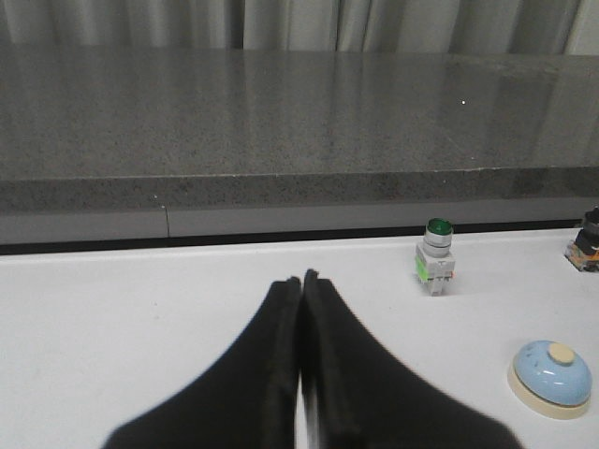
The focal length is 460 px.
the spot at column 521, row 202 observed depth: 59.4 cm.
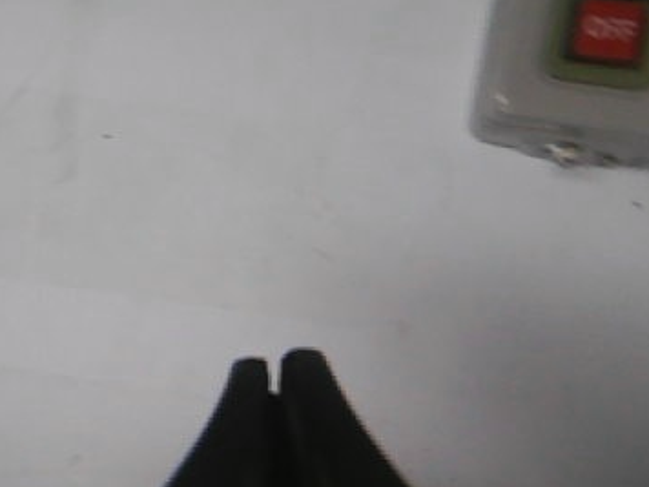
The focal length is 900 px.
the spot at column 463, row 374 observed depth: 30.5 cm.
